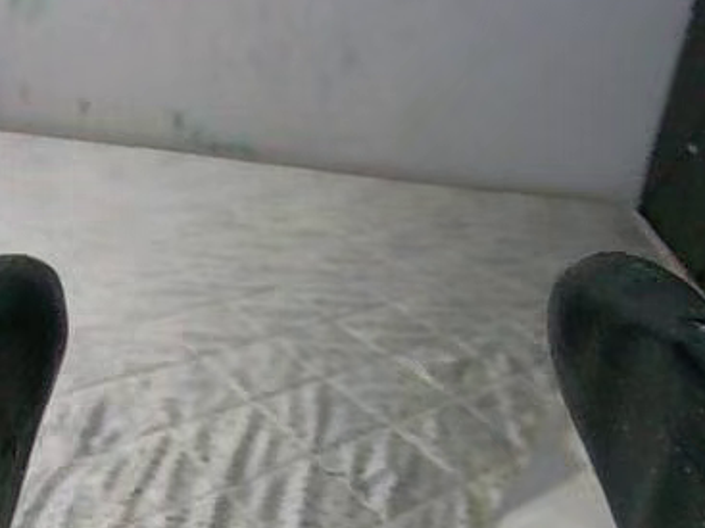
Which one is closer to the lens, the surface at (221, 277) or the surface at (636, 527), in this image?
The surface at (636, 527).
Tell me how far into the scene the surface at (214, 300) sits, measured from the camera.
95.2cm.
From this vantage point, how far off is the surface at (692, 158)?
119.9cm.
How far is the surface at (556, 306) from me, looking through this camera?
10.6cm.
